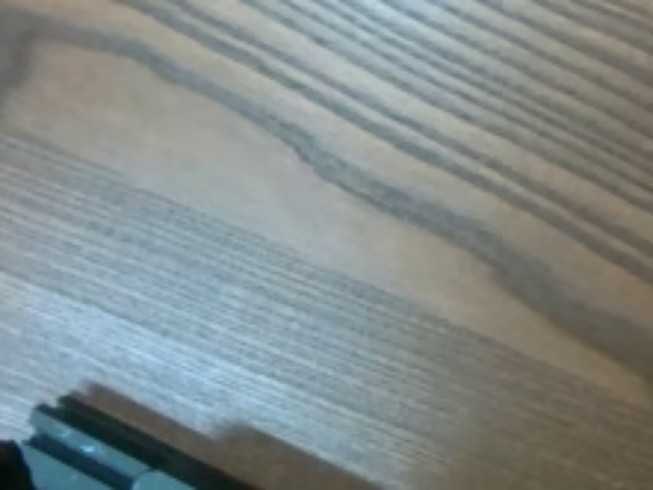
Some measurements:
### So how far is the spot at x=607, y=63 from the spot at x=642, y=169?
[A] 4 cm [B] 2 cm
A

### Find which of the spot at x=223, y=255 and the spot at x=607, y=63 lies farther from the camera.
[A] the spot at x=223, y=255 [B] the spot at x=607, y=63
A

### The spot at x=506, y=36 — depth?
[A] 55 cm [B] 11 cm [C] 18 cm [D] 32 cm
D

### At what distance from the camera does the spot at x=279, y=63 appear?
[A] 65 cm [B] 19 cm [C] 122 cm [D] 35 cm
D

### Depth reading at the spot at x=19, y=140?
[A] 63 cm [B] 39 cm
B

